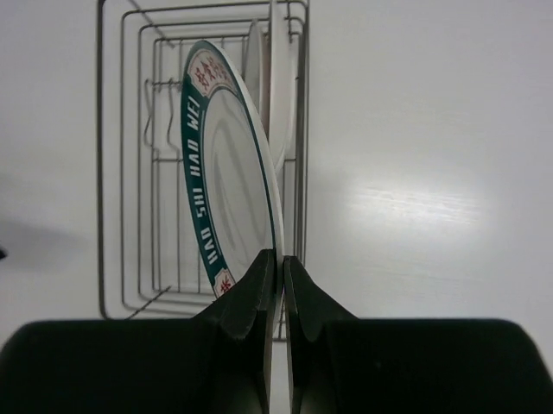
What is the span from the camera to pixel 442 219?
1.488 ft

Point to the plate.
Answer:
(226, 172)

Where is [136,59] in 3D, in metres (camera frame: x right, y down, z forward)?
(-0.220, -0.230, 0.507)

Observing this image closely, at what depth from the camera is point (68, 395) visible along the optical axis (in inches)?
1.14

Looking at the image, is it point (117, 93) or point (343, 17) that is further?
point (117, 93)

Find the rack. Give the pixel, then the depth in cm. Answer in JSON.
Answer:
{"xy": [121, 172], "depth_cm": 52.0}

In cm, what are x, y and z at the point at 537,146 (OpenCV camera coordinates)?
(32.8, -8.4, 43.3)

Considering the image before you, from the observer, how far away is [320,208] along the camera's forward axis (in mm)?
477

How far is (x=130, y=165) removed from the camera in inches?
20.40

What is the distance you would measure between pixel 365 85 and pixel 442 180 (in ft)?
0.543

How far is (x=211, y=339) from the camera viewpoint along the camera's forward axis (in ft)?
0.133

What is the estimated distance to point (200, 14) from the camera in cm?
49.0

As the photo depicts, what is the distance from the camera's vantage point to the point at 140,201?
0.519 meters

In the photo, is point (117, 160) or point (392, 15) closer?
point (392, 15)

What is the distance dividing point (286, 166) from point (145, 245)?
0.816 feet

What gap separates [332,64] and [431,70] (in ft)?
0.432

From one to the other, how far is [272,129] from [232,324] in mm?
247

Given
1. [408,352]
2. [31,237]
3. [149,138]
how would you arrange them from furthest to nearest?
[31,237] → [149,138] → [408,352]

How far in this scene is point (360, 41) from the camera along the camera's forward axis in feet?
1.508
